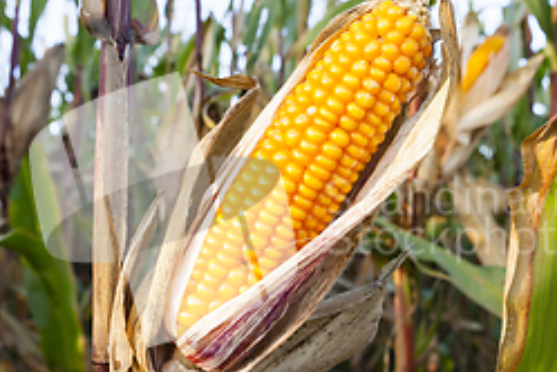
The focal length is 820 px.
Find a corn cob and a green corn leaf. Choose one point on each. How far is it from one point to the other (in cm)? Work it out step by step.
Corn cob: pixel (309, 153), depth ~ 35.0 cm
Green corn leaf: pixel (549, 314), depth ~ 37.2 cm
Gap across the image ~ 13.2 cm
Depth gap = 37.2 - 35.0 = 2.2 cm
Straight-line distance = sqrt(gap across the image**2 + depth gap**2) = sqrt(13.2**2 + 2.2**2) = 13.4 cm
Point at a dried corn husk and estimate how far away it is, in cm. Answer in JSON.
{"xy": [303, 352], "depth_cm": 37.5}
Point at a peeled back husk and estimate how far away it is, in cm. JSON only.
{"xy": [327, 247], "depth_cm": 34.4}
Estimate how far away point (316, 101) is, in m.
0.356
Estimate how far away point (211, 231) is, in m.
0.358
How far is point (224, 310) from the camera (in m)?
0.332
